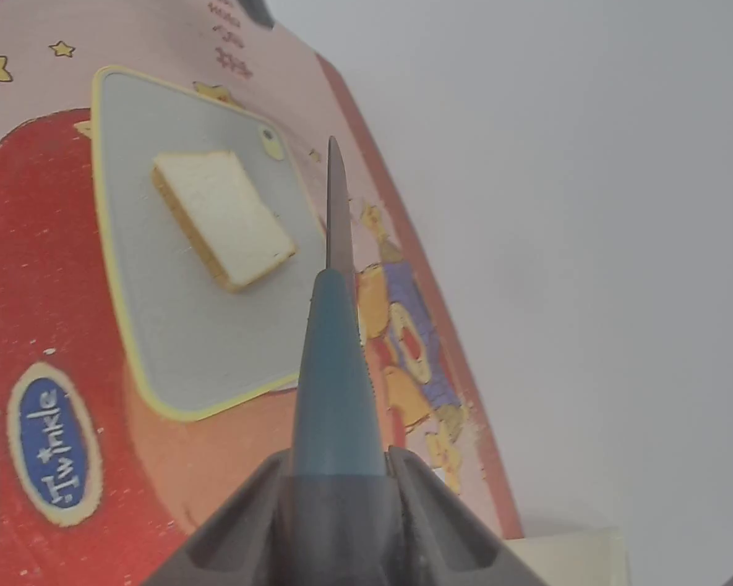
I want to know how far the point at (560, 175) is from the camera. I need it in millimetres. Estimated at 432 millimetres.
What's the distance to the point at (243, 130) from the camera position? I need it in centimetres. About 27.0 centimetres from the camera.
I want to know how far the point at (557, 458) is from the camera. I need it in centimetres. 40.9 centimetres.
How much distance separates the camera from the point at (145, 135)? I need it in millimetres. It's about 176 millimetres away.
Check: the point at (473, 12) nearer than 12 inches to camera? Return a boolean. false
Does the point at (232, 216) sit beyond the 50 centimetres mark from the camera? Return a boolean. false
